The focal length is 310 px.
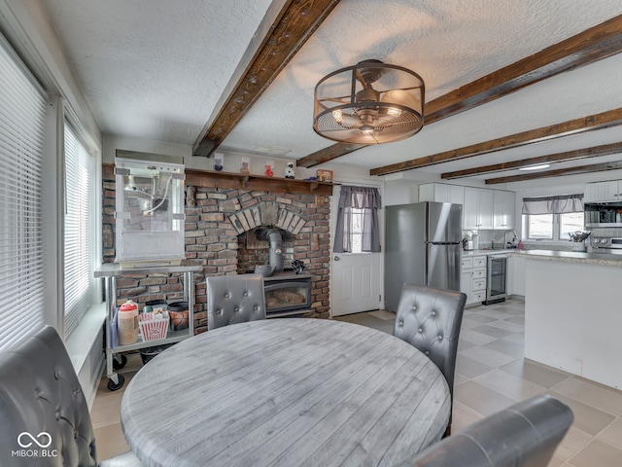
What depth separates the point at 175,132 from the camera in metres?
2.92

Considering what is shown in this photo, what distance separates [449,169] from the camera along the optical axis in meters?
4.83

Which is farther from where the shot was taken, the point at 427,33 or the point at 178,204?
the point at 178,204

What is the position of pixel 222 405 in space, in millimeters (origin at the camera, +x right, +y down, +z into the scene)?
(-296, 572, 1021)

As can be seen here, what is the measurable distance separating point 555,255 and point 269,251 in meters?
2.99

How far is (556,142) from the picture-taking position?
3.27m

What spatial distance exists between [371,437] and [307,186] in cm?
347

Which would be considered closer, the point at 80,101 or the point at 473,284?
the point at 80,101

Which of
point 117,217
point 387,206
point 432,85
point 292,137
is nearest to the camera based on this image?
point 432,85

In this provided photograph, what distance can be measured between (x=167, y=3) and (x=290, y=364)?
1.61m

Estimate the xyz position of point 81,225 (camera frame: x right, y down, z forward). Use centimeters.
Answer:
(-184, -7, 246)

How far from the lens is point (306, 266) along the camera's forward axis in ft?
13.8

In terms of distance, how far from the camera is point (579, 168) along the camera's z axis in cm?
449

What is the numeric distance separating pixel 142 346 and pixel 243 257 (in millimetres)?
1612

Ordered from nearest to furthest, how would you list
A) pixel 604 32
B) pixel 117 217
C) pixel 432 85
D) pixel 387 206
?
pixel 604 32, pixel 432 85, pixel 117 217, pixel 387 206

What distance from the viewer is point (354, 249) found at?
4707 millimetres

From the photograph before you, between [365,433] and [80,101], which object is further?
[80,101]

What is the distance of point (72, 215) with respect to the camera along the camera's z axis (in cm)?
222

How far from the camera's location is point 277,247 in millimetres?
3779

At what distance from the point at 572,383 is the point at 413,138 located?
8.56 ft

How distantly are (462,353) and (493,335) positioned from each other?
0.88 m

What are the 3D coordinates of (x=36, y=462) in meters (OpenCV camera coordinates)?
(-0.65, 0.54, 0.73)

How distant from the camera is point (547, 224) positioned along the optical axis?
5.84 metres
